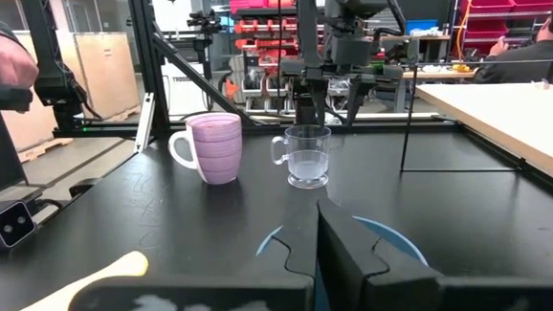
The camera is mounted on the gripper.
### How far is the spot at pixel (225, 136) from me, looking through this camera in centimeters?
48.6

### Where along the depth axis is the light purple mug seen at (216, 149), counting from the camera in centimeters?
48.7

### From where the camera sits, does the spot at pixel (471, 15) lie nearer than the spot at pixel (93, 18)? Answer yes or no.
Yes

### What margin of depth does the spot at pixel (26, 167) have over the spot at pixel (85, 135) in centimeters?
194.4

### Would the spot at pixel (453, 264) be farther from the viewpoint than the spot at pixel (272, 199)? Answer yes or no.
No

